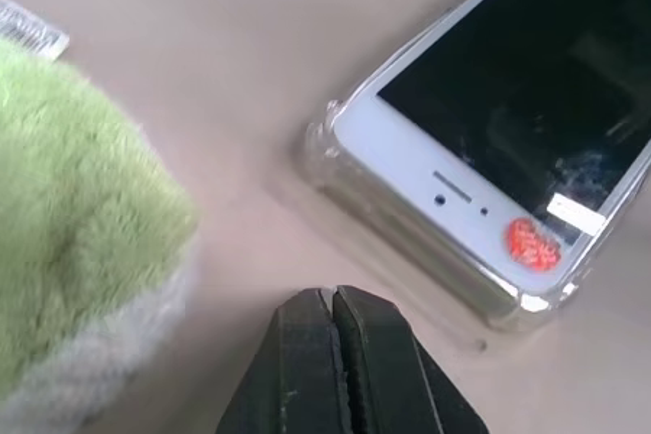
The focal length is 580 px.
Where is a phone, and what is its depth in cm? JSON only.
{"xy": [501, 141], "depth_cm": 11.9}
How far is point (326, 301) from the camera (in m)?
0.102
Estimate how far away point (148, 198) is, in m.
0.092
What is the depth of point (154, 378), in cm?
9.1
